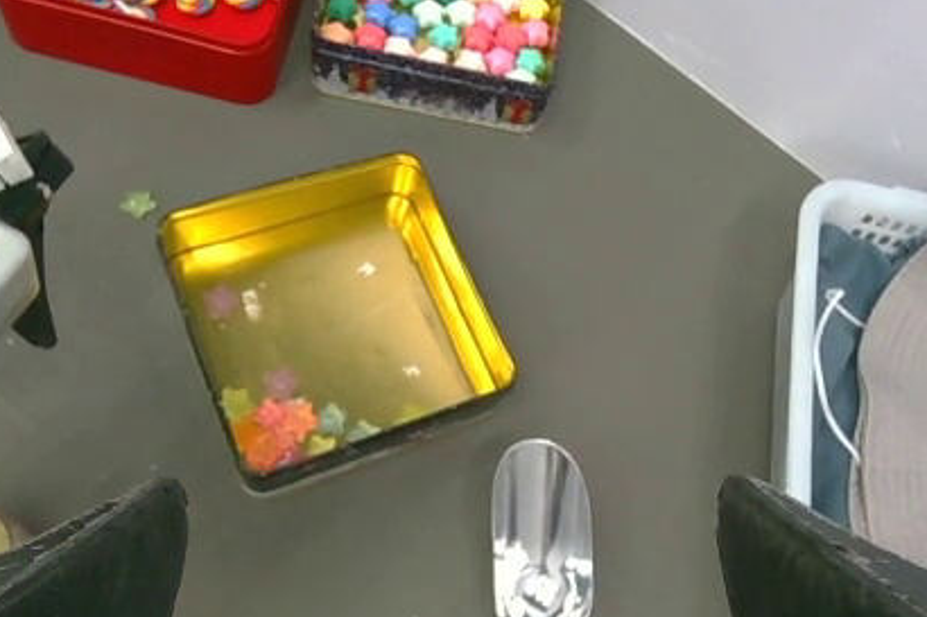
Along where the gripper points, the separation between its tips and the gold tin at column 342, row 326 is 0.311 m.
The TCP must translate sideways to align with the metal scoop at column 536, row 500, by 0.040 m right.
Relative to the gripper, the gold tin at column 342, row 326 is on the left.
In the pointing direction, the distance still to close between the jaws and the metal scoop is 0.190 m.
